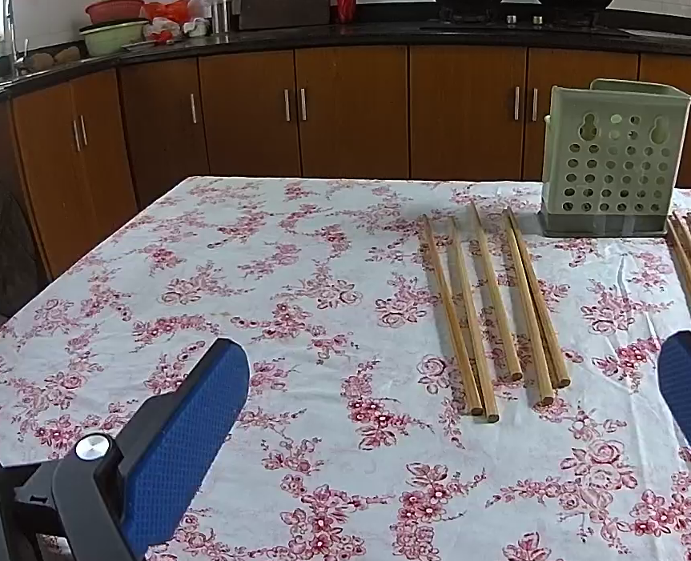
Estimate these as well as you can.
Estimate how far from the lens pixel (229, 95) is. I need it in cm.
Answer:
It's roughly 160.1 centimeters from the lens.
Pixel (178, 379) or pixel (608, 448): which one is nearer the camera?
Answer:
Closer: pixel (608, 448)
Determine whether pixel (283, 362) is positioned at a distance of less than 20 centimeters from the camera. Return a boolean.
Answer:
False
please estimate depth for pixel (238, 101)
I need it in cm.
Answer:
Somewhere near 160.3 centimeters.
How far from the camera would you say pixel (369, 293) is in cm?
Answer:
It's 37.8 centimeters away.
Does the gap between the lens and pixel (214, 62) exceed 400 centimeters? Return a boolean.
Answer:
False
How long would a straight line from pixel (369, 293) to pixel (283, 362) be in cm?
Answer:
~9.7 centimeters
